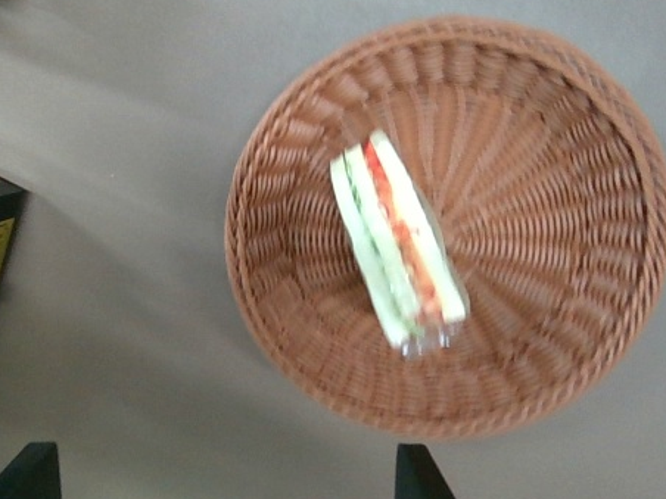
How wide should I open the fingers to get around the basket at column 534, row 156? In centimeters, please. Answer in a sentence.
The physical width of the basket at column 534, row 156 comes out to 28.8 cm.
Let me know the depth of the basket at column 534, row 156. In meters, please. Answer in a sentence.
The camera is separated from the basket at column 534, row 156 by 0.399 m.
